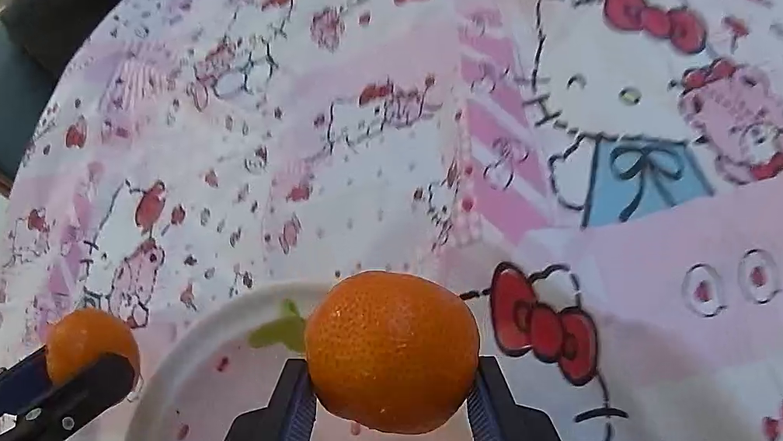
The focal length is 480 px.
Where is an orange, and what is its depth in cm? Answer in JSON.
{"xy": [391, 341], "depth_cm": 10.0}
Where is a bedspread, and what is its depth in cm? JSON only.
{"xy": [675, 75], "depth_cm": 16.6}
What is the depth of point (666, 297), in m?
0.137
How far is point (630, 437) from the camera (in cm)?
13.1
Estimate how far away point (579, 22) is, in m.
0.203
